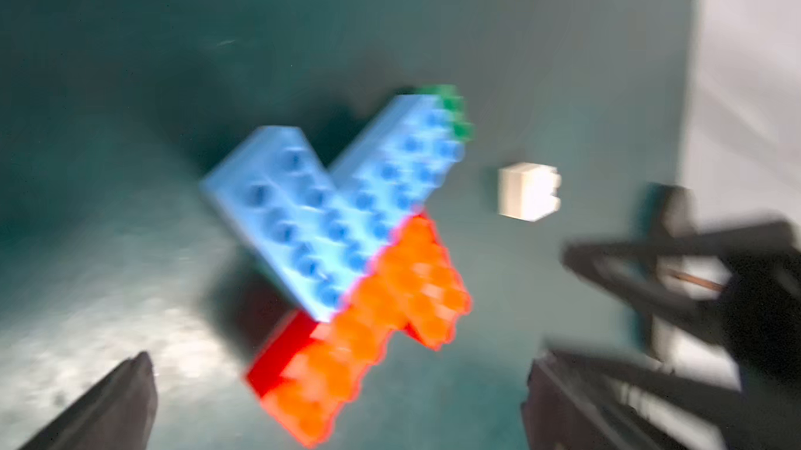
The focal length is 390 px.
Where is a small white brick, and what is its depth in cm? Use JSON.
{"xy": [528, 181], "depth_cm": 26.8}
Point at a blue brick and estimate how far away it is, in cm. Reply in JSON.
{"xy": [271, 188], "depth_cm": 12.7}
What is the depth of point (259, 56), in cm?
16.0
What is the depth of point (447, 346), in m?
0.26
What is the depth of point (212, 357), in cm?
16.0
